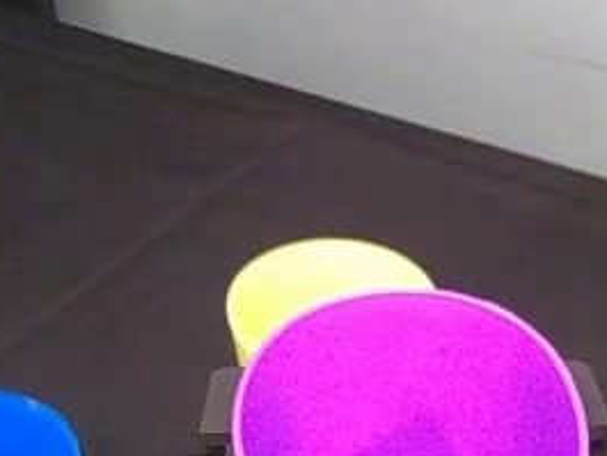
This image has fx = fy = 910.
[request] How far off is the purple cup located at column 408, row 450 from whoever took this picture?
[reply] 0.192 m.
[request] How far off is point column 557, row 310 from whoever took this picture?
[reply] 0.397 m.
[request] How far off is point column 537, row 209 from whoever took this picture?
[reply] 0.465 m.
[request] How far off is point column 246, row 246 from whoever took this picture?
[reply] 0.441 m.
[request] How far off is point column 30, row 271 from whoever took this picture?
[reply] 0.425 m.
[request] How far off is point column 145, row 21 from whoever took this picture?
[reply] 1.025 m.
